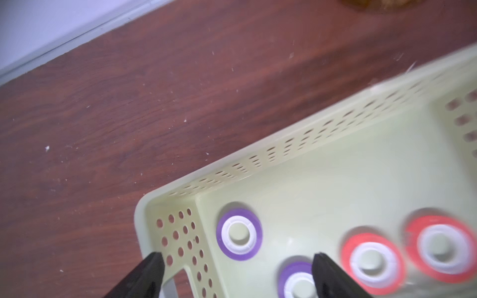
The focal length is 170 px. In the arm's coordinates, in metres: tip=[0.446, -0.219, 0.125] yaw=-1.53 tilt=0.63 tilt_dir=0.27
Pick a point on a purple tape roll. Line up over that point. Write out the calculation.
Purple tape roll: pixel (237, 215)
Where the gripper would land: (253, 221)
Error right in the picture: about -0.017 m
Error up in the picture: about 0.006 m
Picture right, in the arm's axes = (cos(yaw), sin(yaw)) = (cos(-1.53), sin(-1.53)) = (0.041, -0.999)
Picture up, in the arm's axes = (-sin(yaw), cos(yaw)) = (0.999, 0.041)
Move = error right * picture right + error up * picture up = -0.017 * (0.041, -0.999) + 0.006 * (0.999, 0.041) = (0.005, 0.017) m
Goal = tip + move = (0.446, -0.219) + (0.005, 0.017) = (0.451, -0.202) m
Length of the move = sqrt(0.005^2 + 0.017^2) = 0.018 m
Lined up before the move (within 0.02 m)? 0.018 < 0.02, so yes
